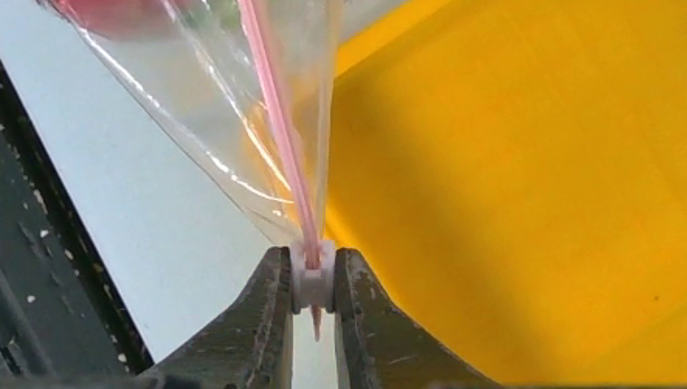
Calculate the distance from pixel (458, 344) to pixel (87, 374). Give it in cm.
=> It's about 21.5 cm.
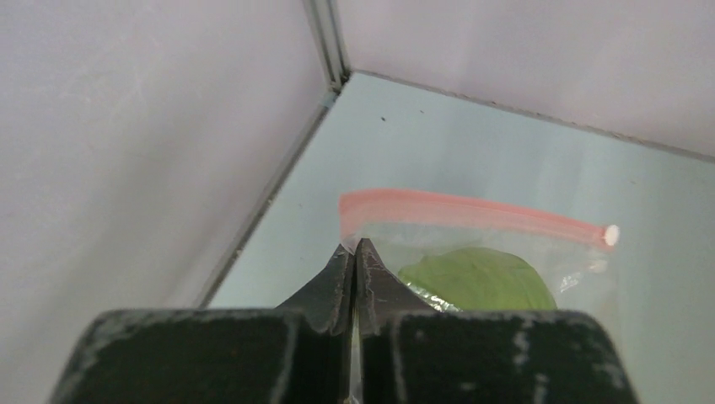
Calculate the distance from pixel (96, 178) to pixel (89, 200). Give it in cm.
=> It's about 2.0 cm.
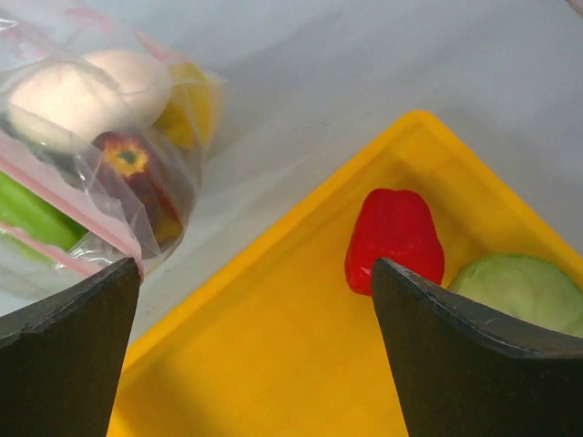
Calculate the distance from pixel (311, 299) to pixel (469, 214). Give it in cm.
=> It's about 15.6 cm.
